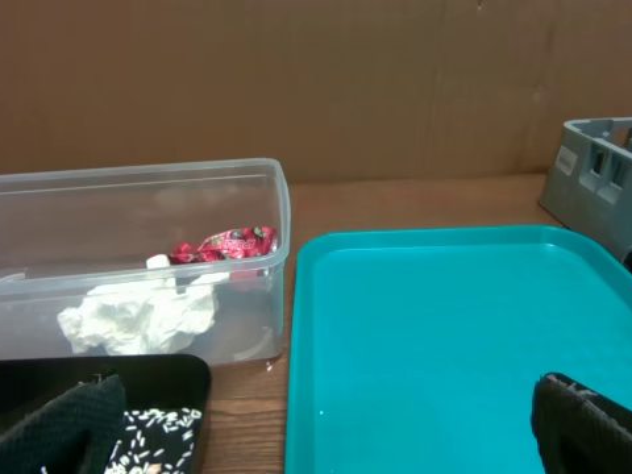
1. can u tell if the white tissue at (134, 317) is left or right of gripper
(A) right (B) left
B
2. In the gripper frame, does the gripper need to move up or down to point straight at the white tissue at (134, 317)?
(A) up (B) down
B
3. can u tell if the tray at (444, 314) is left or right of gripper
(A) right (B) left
A
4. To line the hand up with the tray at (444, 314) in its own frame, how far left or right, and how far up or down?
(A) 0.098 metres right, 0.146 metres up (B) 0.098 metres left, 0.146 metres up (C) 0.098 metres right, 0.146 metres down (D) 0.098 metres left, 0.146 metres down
C
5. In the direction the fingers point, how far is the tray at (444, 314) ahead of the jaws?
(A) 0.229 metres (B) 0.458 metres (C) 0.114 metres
A
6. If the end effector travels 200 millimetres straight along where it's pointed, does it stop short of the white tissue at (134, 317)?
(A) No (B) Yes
A
